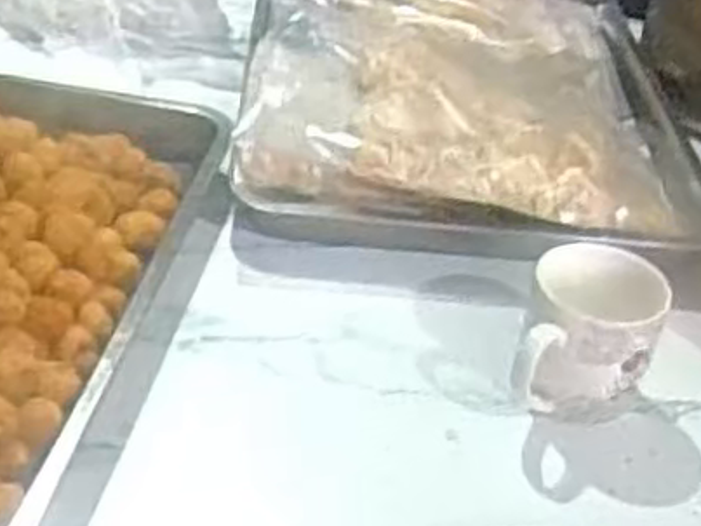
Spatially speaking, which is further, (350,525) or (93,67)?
(93,67)

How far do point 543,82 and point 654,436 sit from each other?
31.3 cm

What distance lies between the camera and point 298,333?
791 mm

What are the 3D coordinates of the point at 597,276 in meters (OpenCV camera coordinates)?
(0.153, 0.008, 0.707)

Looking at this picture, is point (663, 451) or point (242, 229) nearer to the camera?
point (663, 451)

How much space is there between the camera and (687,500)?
27.13 inches

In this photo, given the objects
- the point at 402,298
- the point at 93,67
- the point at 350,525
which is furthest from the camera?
the point at 93,67

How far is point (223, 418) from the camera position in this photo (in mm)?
719

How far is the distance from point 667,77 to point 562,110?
21.5cm

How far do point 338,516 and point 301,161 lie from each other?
0.30 m

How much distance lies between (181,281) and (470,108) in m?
0.26

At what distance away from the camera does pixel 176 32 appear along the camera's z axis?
1093mm

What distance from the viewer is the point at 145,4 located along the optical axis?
3.533ft

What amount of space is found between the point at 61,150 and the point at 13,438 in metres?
0.29

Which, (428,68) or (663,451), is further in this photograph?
(428,68)

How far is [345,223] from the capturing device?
2.859ft

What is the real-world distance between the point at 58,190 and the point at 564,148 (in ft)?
1.21

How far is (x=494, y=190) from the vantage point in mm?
831

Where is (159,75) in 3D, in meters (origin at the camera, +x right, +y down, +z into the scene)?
(-0.177, -0.174, 1.065)

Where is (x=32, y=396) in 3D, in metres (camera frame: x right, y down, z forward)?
(-0.176, 0.074, 0.643)

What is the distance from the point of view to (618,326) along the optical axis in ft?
2.25

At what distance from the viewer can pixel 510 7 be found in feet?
3.48

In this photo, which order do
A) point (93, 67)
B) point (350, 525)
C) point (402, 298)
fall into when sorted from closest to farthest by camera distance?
point (350, 525) < point (402, 298) < point (93, 67)
